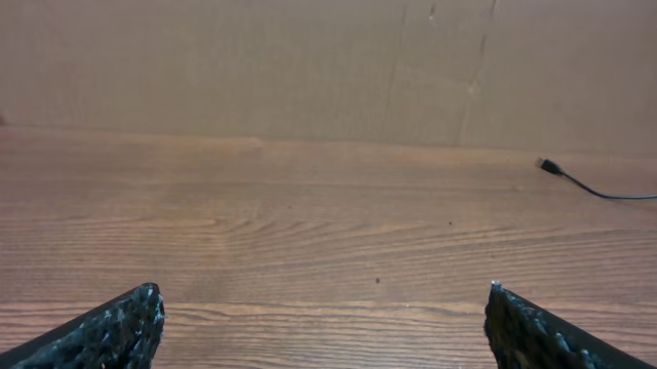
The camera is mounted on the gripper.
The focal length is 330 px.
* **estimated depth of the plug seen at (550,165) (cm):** 58
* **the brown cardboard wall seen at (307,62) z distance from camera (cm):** 56
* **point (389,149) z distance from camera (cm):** 61
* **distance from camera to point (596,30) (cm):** 56
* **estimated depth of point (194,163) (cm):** 51
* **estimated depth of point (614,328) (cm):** 30
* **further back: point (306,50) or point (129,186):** point (306,50)
